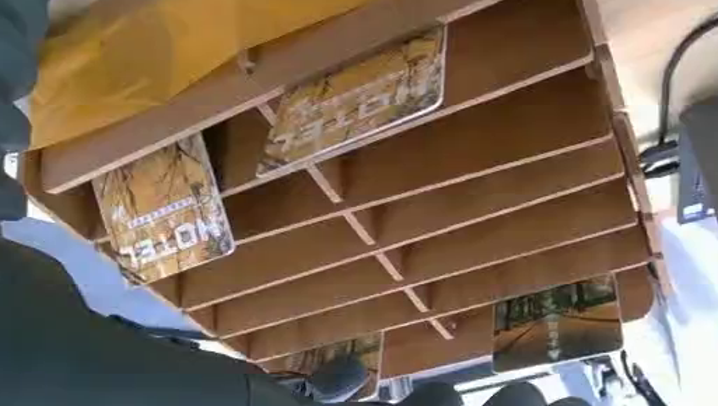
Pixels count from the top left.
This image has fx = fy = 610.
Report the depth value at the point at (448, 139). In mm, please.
Approx. 217 mm
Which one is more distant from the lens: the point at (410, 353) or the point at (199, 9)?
The point at (410, 353)
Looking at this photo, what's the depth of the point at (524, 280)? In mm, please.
Approx. 253 mm
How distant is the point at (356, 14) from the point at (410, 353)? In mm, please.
Approx. 173 mm
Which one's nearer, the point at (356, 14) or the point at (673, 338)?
The point at (356, 14)
